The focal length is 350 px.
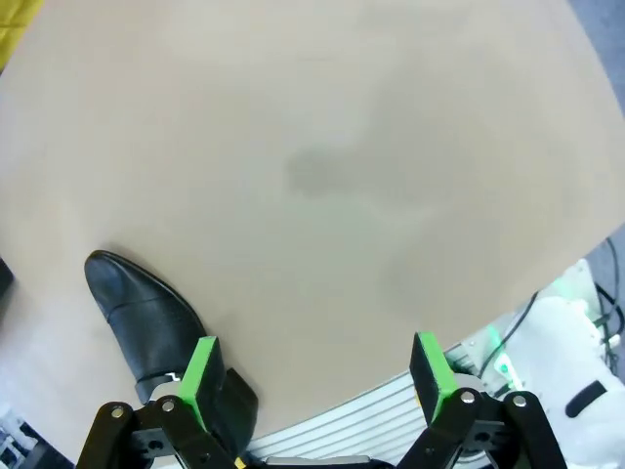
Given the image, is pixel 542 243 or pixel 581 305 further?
pixel 581 305

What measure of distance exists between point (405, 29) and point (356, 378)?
358 millimetres

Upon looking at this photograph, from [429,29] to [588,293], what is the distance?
47.1cm

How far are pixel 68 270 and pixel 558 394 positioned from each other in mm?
635

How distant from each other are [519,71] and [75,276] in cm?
52.5

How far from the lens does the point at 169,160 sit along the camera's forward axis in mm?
306

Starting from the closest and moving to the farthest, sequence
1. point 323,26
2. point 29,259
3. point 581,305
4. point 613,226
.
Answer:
point 323,26
point 613,226
point 29,259
point 581,305

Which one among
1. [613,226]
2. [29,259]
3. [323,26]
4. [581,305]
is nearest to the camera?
[323,26]

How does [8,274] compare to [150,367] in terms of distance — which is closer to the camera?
[150,367]

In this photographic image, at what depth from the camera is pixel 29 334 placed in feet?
1.418

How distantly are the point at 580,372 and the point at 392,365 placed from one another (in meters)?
0.252

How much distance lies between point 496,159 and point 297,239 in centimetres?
19.5

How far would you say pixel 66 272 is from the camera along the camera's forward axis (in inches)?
14.59

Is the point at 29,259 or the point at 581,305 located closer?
the point at 29,259

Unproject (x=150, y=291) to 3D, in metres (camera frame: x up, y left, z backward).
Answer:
(-0.051, 0.164, -0.333)

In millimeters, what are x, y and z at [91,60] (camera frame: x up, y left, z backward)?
(181, 220, -271)

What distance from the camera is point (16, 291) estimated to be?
1.311ft

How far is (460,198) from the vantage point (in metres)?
0.295

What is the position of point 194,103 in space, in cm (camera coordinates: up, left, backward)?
(12.2, 10.3, -28.4)

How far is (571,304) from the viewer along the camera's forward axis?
434mm

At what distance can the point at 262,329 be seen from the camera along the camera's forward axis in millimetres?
368

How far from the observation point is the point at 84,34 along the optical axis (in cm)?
26.0

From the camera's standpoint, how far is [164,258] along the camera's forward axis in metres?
0.346
